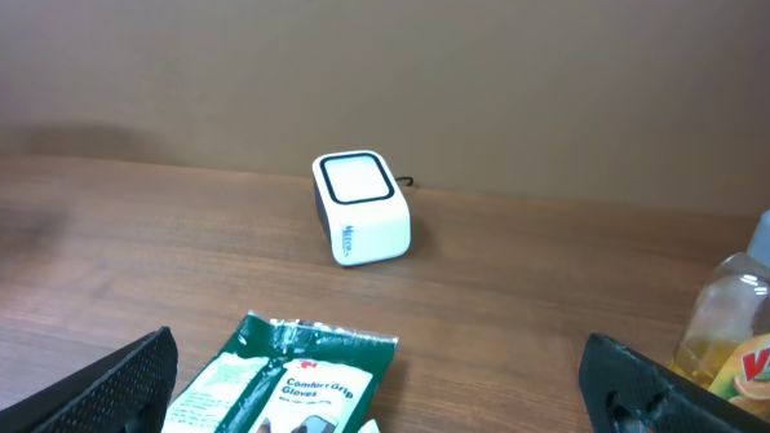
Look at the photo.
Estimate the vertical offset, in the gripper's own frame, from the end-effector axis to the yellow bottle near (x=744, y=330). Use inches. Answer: Down 3.4 inches.
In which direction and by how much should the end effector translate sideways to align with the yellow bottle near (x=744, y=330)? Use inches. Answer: Right 7.8 inches.
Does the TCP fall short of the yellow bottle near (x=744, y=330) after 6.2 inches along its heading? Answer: No.
